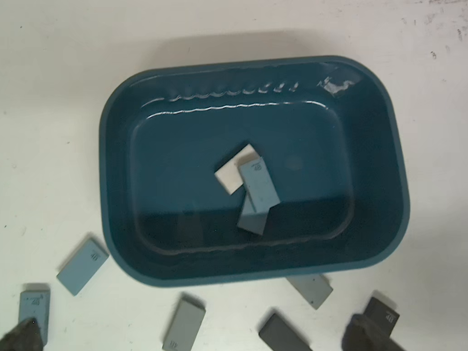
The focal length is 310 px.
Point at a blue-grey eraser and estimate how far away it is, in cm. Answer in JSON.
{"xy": [259, 186], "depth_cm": 28.5}
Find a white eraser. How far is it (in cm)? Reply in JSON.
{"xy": [229, 173], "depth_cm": 29.6}
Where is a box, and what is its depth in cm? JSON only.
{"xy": [115, 173], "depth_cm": 26.1}
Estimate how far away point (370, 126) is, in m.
0.273
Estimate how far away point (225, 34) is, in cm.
33.2
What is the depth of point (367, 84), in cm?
26.3
